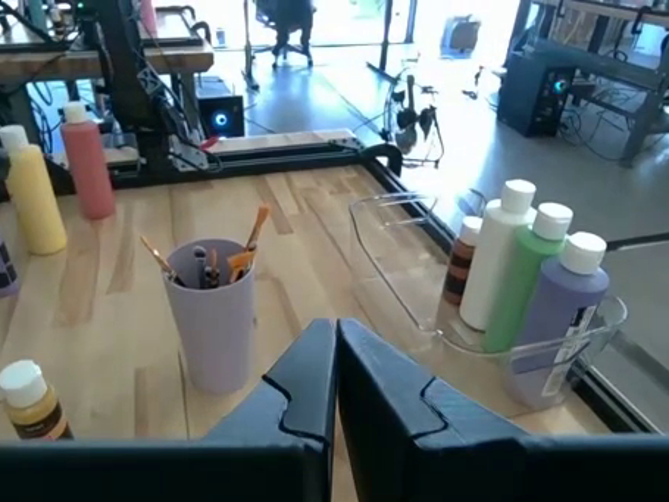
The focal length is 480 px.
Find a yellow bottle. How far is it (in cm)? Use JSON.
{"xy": [28, 178], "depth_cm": 57.0}
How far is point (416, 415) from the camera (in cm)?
6.3
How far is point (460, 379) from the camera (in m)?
0.463
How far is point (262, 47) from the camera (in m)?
4.369
